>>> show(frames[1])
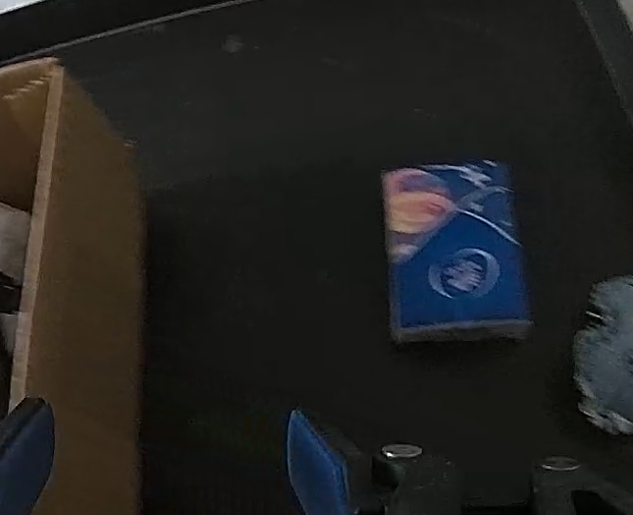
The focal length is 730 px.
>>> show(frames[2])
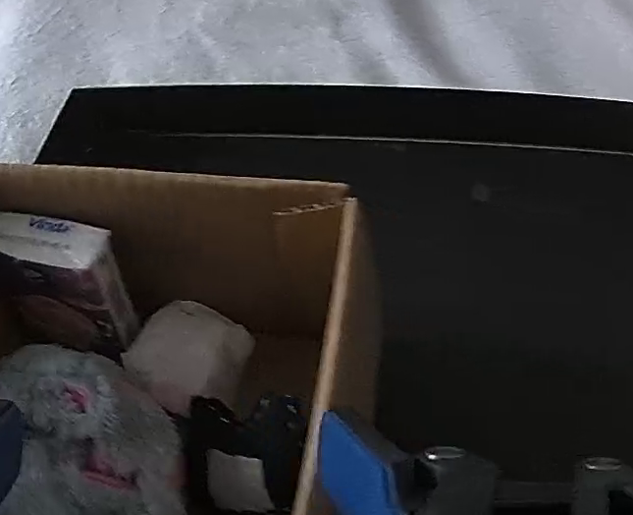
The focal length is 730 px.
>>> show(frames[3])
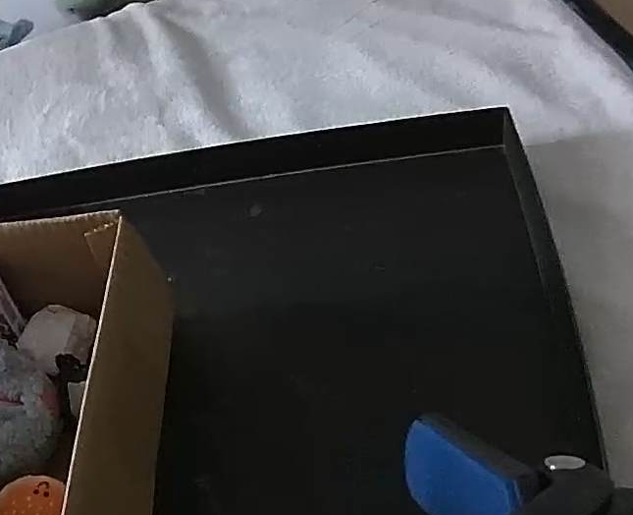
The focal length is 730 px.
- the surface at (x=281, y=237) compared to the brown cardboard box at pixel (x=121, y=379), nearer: The brown cardboard box at pixel (x=121, y=379)
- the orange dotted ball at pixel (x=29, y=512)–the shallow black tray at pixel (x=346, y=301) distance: 0.213 metres
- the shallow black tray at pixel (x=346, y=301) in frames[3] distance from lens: 0.430 metres
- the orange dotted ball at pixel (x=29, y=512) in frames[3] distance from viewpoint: 0.315 metres
